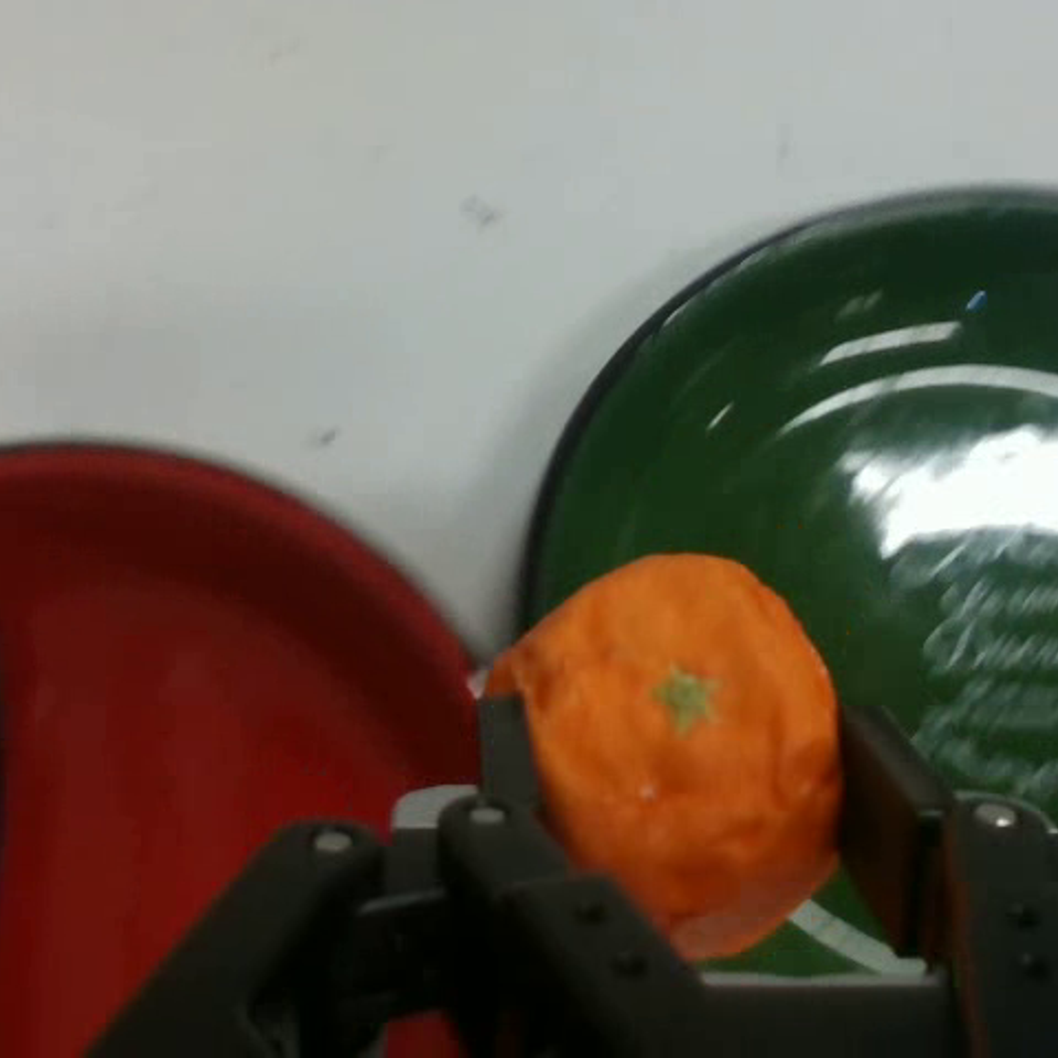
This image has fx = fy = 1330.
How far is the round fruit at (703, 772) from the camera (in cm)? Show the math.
True size: about 5.1 cm
Edge pixels: (602, 576), (781, 922)
Size in the image = sqrt((781 - 602)^2 + (922 - 576)^2) = 390 px
Depth = focal length * true size / size in the image = 1330 * 5.1 / 390 = 17.4 cm
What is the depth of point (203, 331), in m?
0.370
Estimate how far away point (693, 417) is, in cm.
33.1
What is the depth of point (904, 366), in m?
0.339
